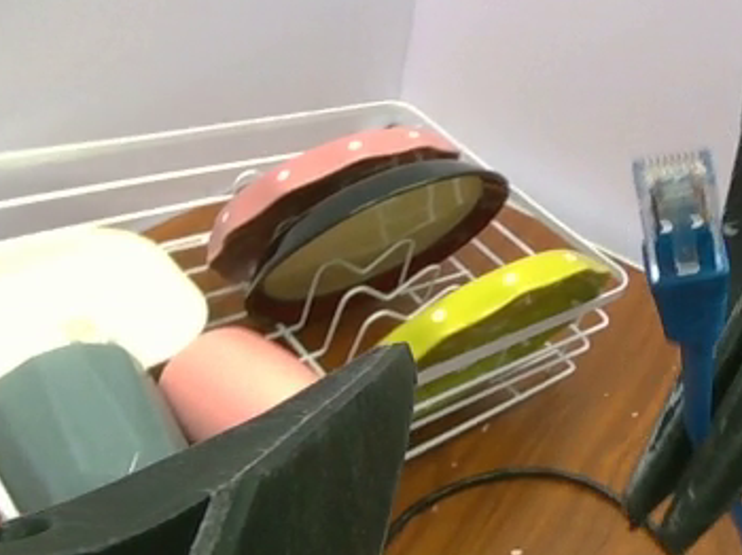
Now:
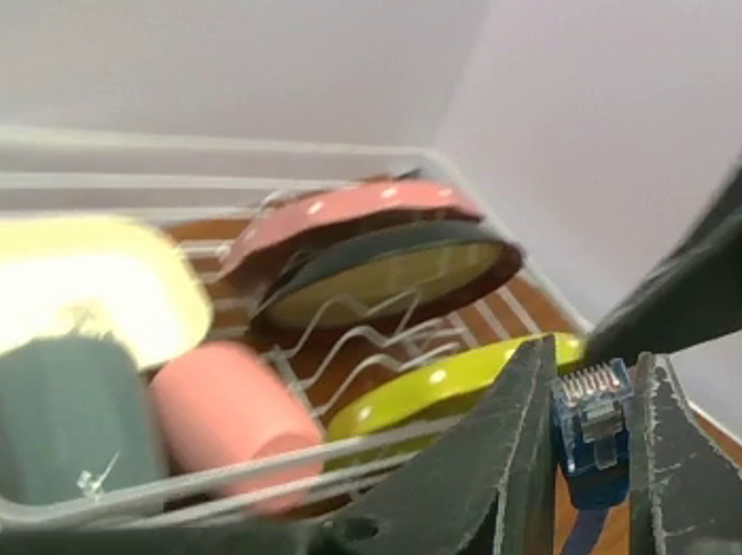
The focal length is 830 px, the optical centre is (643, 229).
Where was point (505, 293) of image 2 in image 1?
[498, 225]
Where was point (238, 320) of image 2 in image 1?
[234, 307]
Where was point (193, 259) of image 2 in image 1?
[177, 255]
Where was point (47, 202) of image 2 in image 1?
[14, 224]
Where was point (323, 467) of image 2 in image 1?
hidden
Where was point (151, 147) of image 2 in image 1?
[107, 149]
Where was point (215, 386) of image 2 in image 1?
[224, 372]
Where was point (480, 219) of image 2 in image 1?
[457, 155]
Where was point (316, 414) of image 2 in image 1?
hidden
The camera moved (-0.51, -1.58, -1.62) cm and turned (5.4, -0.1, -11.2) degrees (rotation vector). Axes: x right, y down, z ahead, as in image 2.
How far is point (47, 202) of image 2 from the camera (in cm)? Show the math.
Same point in image 1: (14, 224)
Lens distortion: too large to triangulate
Depth ≈ 59.2 cm
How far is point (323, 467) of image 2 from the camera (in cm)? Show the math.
Same point in image 1: hidden, so can't triangulate
Depth ≈ 47.7 cm
